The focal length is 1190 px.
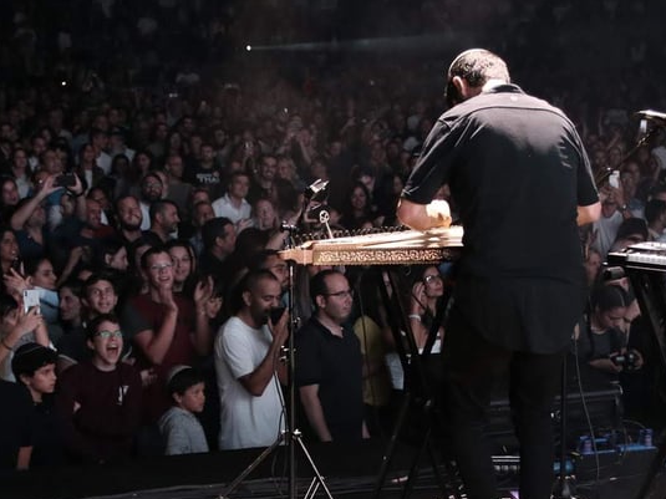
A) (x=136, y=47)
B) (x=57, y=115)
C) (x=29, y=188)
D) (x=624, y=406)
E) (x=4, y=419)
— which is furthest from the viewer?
(x=136, y=47)

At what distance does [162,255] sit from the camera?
5.11 m

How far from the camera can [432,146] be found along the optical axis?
298cm

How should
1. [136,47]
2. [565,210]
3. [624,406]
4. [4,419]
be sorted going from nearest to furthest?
[565,210], [4,419], [624,406], [136,47]

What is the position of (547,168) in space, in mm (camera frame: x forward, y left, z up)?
(2909, -526, 198)

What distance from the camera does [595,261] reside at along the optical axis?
19.0 feet

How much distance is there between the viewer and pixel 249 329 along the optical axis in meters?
4.50

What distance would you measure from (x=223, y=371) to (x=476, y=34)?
9347 millimetres

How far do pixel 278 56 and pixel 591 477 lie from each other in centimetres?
970

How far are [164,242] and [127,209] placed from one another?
37.2 inches

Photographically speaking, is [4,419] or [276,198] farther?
[276,198]

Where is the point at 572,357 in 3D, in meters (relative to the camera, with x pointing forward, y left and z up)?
(4.54, -0.93, -0.42)

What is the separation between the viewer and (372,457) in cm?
416

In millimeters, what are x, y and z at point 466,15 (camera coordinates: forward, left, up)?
(13258, -1477, 2569)

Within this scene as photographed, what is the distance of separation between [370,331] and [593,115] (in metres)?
7.57

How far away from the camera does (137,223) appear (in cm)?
683

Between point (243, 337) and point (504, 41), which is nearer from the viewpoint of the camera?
point (243, 337)

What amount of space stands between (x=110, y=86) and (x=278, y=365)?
7.36m

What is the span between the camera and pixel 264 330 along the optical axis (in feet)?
15.0

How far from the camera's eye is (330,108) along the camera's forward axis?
11301mm

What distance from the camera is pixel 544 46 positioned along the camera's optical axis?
42.7ft

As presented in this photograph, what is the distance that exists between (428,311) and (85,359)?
4.38ft

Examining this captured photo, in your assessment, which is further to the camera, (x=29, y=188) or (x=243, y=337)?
(x=29, y=188)
